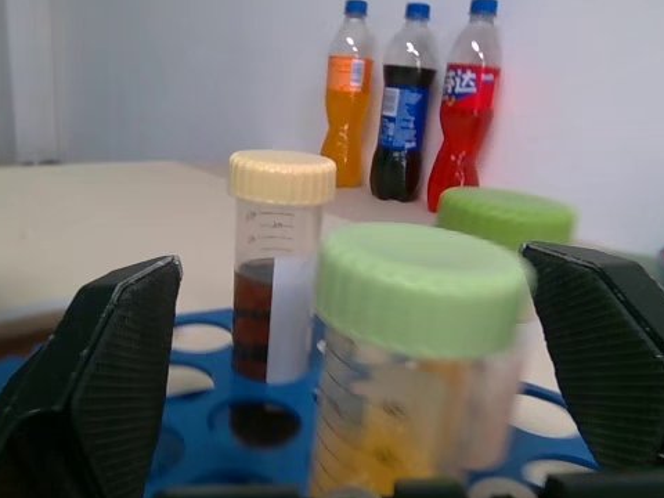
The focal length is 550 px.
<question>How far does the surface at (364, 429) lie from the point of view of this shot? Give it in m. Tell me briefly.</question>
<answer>It's about 0.095 m away.</answer>
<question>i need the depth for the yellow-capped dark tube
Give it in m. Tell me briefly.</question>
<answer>That's 0.175 m.</answer>
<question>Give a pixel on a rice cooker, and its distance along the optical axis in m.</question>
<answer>There isn't a rice cooker in this view.</answer>
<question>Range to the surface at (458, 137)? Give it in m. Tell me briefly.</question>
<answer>Estimated at 0.641 m.</answer>
